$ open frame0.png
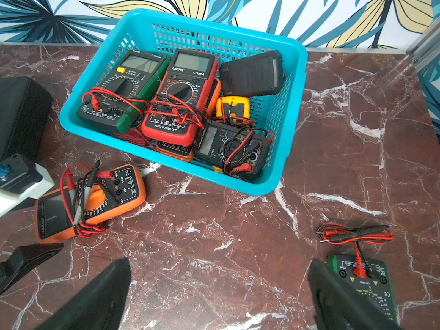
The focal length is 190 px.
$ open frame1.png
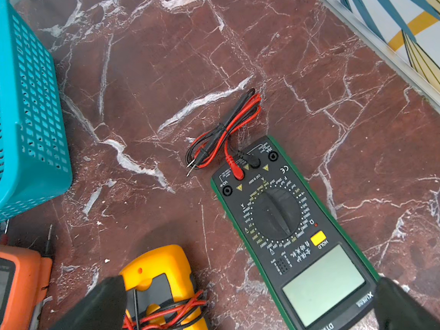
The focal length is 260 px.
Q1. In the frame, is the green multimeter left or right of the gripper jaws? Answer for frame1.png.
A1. Right

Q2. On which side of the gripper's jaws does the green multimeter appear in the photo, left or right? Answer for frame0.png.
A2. Left

